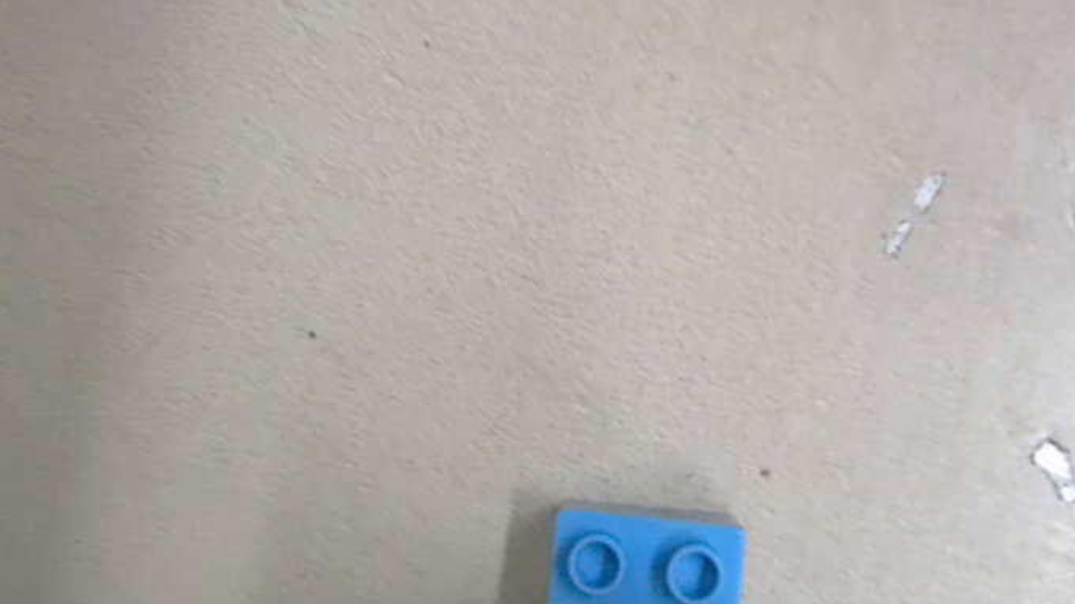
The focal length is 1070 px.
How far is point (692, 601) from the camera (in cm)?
17.5
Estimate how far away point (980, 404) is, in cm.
18.7
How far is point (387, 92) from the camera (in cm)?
19.2
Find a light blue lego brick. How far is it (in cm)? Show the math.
Pixel: (633, 566)
Edge pixels: (554, 557), (742, 577)
Size in the image = √((742 - 554)² + (577 - 557)²) = 189 px
Actual size ≈ 3.1 cm
Distance from the camera = focal length · actual size / size in the image = 1070 · 3.1 / 189 = 17.6 cm
